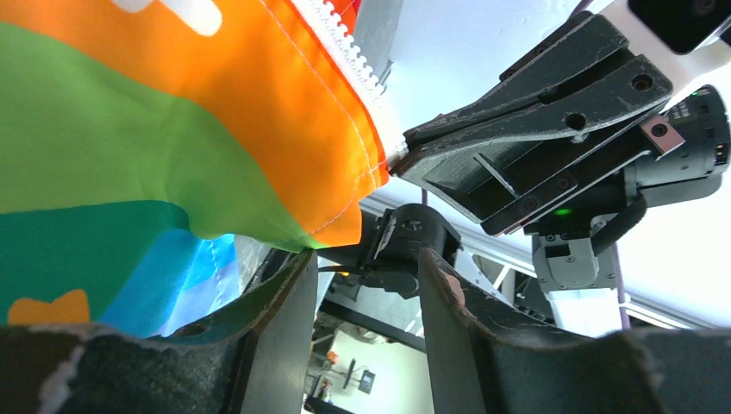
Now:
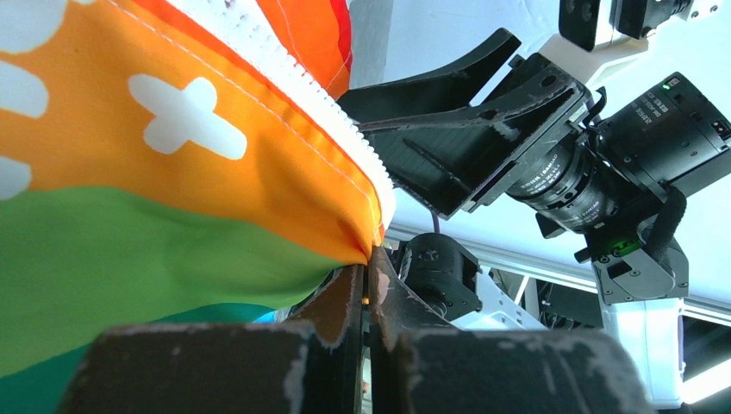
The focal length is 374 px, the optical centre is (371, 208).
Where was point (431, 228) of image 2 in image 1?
[419, 201]
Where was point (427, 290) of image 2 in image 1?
[406, 259]
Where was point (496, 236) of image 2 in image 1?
hidden
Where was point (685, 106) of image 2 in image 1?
moved
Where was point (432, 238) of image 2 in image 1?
[418, 208]
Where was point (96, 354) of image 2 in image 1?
on the gripper
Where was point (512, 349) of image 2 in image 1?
on the gripper
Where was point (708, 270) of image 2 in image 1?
[677, 281]
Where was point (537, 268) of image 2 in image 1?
[516, 259]
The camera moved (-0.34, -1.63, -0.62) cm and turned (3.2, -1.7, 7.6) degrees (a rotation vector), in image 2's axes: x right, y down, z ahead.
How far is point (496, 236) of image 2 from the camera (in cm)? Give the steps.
Same point in image 1: hidden, so can't triangulate
Estimated depth ≈ 72.0 cm
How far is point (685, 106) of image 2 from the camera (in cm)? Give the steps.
Same point in image 1: it moved, so can't triangulate
Estimated depth ≈ 21.5 cm
